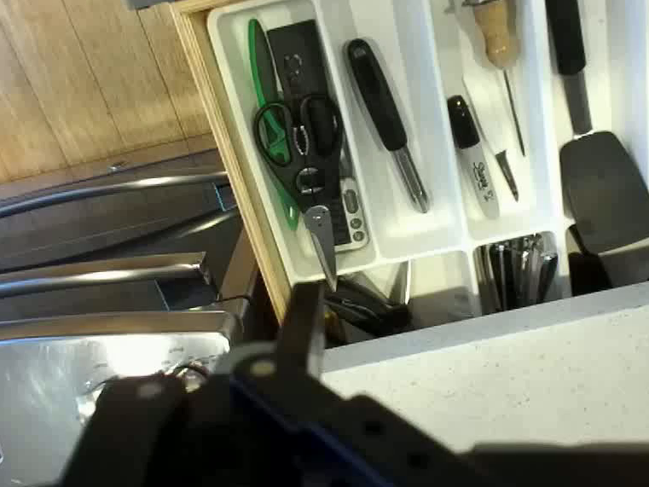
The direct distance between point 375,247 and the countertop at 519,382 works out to 20cm.
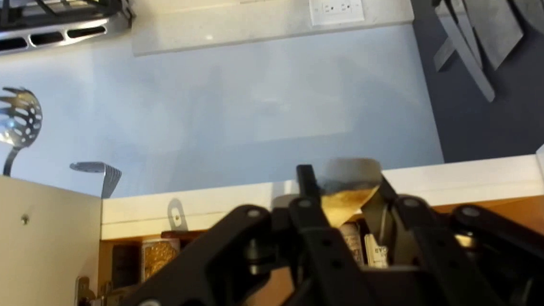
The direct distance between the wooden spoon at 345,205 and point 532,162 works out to 41cm.
